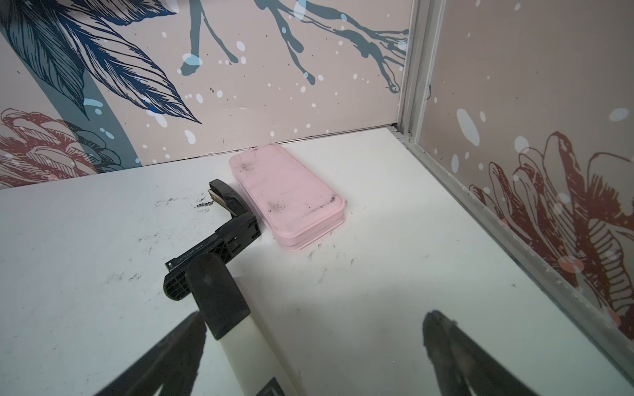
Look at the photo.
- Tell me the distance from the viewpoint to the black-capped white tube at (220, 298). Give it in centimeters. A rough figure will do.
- 15 cm
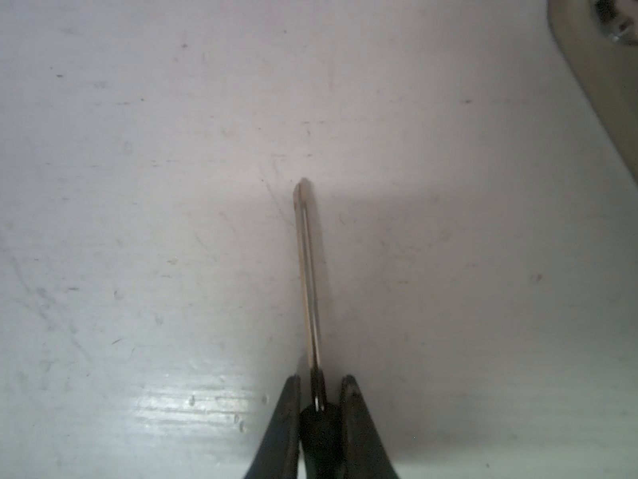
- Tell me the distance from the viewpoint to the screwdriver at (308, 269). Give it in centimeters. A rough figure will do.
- 10 cm
